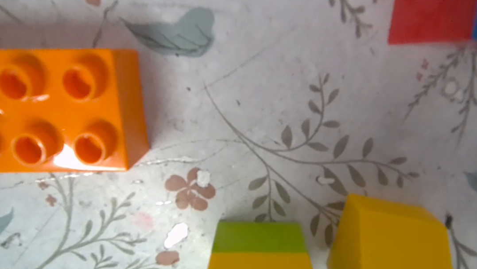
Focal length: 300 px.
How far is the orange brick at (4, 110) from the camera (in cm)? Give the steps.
True size ≈ 3.2 cm
Endpoints: (4, 49), (5, 172)
Size in the image = √((5 - 4)² + (172 - 49)²) = 123 px
Depth = focal length × true size / size in the image = 300 × 3.2 / 123 = 7.8 cm
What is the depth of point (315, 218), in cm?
11.4
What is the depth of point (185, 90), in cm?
9.9
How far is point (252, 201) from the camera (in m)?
0.111
